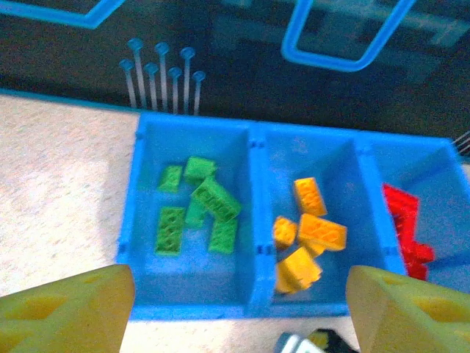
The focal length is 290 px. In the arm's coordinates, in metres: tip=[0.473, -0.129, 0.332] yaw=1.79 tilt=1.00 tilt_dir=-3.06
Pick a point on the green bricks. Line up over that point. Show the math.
Green bricks: at (198, 209)
Where the gripper would land: (192, 319)
Offset right in the image ~ -0.001 m
Offset up in the image ~ 0.138 m
Image right, in the arm's axes = (cos(yaw), sin(yaw)) = (cos(1.79), sin(1.79)) = (-0.217, 0.976)
Image up, in the arm's axes = (-sin(yaw), cos(yaw)) = (-0.976, -0.217)
Move = offset right * image right + offset up * image up = -0.001 * (-0.217, 0.976) + 0.138 * (-0.976, -0.217) = (-0.134, -0.031) m
Target = tip + move = (0.473, -0.129) + (-0.134, -0.031) = (0.339, -0.160) m
Length of the move = sqrt((-0.134)**2 + (-0.031)**2) = 0.138 m
Already lined up (within 0.02 m)? 0.138 >= 0.02, so no
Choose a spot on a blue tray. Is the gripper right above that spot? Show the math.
Blue tray: at (134, 213)
Where the gripper would land: (192, 319)
Offset right in the image ~ -0.074 m
Offset up in the image ~ 0.097 m
Image right, in the arm's axes = (cos(yaw), sin(yaw)) = (cos(1.79), sin(1.79)) = (-0.217, 0.976)
Image up, in the arm's axes = (-sin(yaw), cos(yaw)) = (-0.976, -0.217)
Move = offset right * image right + offset up * image up = -0.074 * (-0.217, 0.976) + 0.097 * (-0.976, -0.217) = (-0.079, -0.093) m
Target = tip + move = (0.473, -0.129) + (-0.079, -0.093) = (0.394, -0.222) m
Length of the move = sqrt((-0.079)**2 + (-0.093)**2) = 0.122 m
Lined up (within 0.02 m)? 0.122 >= 0.02, so no
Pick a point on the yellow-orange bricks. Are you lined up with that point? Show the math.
Yellow-orange bricks: at (312, 232)
Where the gripper would land: (192, 319)
Offset right in the image ~ 0.152 m
Offset up in the image ~ 0.108 m
Image right, in the arm's axes = (cos(yaw), sin(yaw)) = (cos(1.79), sin(1.79)) = (-0.217, 0.976)
Image up, in the arm's axes = (-sin(yaw), cos(yaw)) = (-0.976, -0.217)
Move = offset right * image right + offset up * image up = 0.152 * (-0.217, 0.976) + 0.108 * (-0.976, -0.217) = (-0.138, 0.125) m
Target = tip + move = (0.473, -0.129) + (-0.138, 0.125) = (0.335, -0.004) m
Length of the move = sqrt((-0.138)**2 + 0.125**2) = 0.186 m
Lined up (within 0.02 m)? 0.186 >= 0.02, so no
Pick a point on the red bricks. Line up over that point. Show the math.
Red bricks: at (404, 220)
Where the gripper would land: (192, 319)
Offset right in the image ~ 0.315 m
Offset up in the image ~ 0.140 m
Image right, in the arm's axes = (cos(yaw), sin(yaw)) = (cos(1.79), sin(1.79)) = (-0.217, 0.976)
Image up, in the arm's axes = (-sin(yaw), cos(yaw)) = (-0.976, -0.217)
Move = offset right * image right + offset up * image up = 0.315 * (-0.217, 0.976) + 0.140 * (-0.976, -0.217) = (-0.205, 0.277) m
Target = tip + move = (0.473, -0.129) + (-0.205, 0.277) = (0.268, 0.148) m
Length of the move = sqrt((-0.205)**2 + 0.277**2) = 0.345 m
Already lined up (within 0.02 m)? 0.345 >= 0.02, so no
